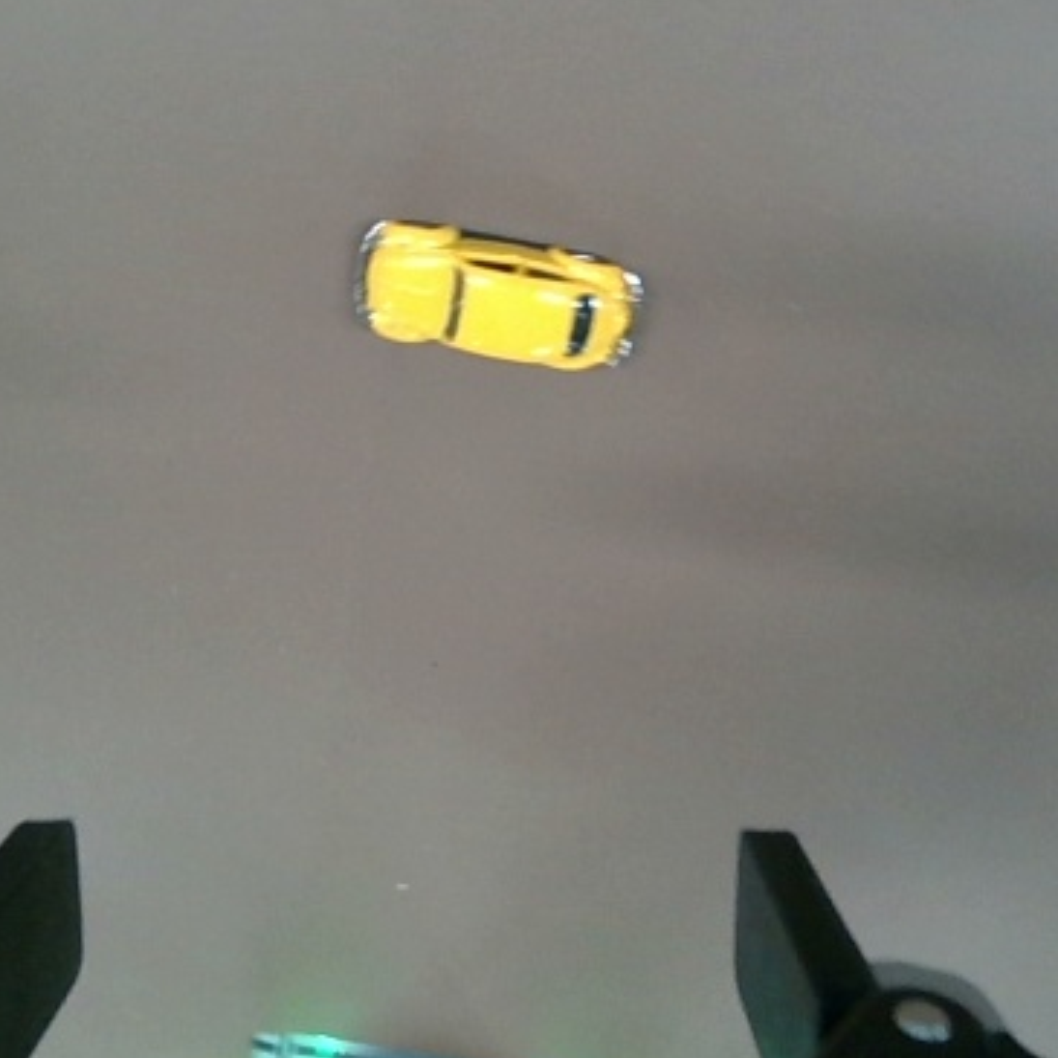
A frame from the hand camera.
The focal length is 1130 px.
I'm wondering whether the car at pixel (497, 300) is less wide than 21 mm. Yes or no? no
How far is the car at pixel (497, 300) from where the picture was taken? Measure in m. Depth: 0.427 m.
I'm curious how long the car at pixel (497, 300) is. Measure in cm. Estimated 11.1 cm.
